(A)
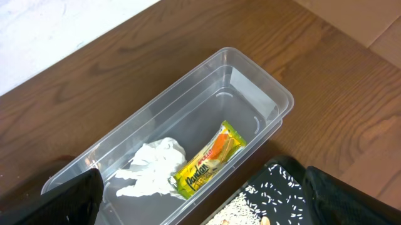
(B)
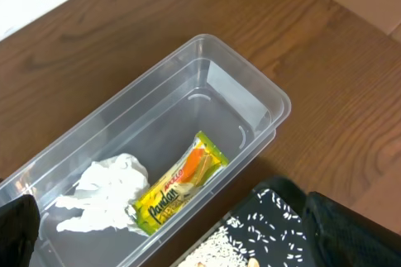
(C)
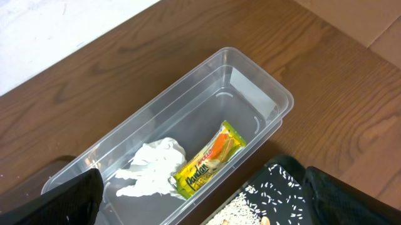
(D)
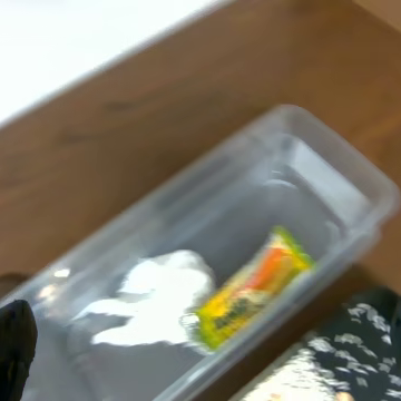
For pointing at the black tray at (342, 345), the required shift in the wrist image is down.
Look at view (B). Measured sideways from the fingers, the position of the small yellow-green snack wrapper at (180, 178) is 17 mm right.
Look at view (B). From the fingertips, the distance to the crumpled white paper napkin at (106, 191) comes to 237 mm.
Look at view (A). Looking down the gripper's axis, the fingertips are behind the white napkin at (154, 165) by 181 mm.
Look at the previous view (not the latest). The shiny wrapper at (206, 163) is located 231 mm from the end effector's fingertips.
